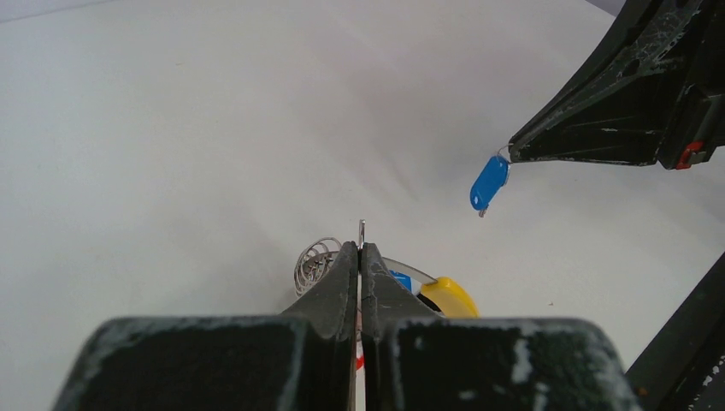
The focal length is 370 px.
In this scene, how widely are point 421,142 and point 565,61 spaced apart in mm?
291

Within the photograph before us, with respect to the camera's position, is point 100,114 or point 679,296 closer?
point 679,296

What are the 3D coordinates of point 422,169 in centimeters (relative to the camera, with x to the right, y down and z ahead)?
(5.9, -4.0, 38.0)

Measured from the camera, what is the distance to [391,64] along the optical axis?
479mm

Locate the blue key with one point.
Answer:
(490,181)

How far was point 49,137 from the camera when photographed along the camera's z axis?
357 mm

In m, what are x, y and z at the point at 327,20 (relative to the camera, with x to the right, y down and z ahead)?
(-0.055, -0.269, 0.524)

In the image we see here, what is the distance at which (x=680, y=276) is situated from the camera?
33.7cm

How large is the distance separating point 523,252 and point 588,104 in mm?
164

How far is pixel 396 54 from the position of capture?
493 mm

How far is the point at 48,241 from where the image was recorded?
297mm

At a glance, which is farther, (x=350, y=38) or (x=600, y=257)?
(x=350, y=38)

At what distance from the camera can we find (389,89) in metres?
0.449

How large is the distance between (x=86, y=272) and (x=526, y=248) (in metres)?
0.369

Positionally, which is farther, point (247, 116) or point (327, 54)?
point (327, 54)

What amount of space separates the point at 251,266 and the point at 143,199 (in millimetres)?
122

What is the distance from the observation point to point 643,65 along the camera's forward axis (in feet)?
0.594

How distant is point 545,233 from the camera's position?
349mm
